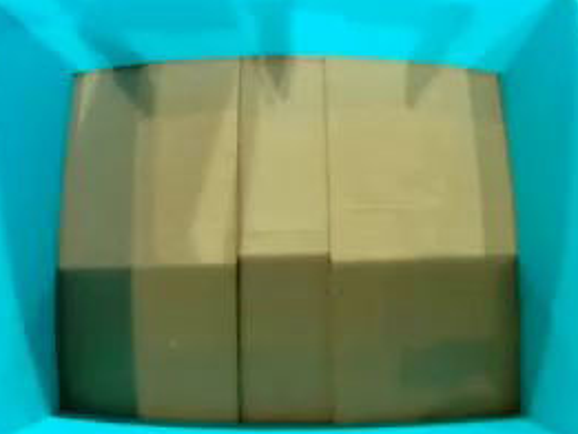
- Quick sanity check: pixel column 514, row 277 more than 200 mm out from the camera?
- yes
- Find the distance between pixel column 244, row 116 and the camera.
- approximately 353 mm
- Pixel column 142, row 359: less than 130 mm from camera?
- no
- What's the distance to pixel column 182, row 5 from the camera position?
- approximately 296 mm
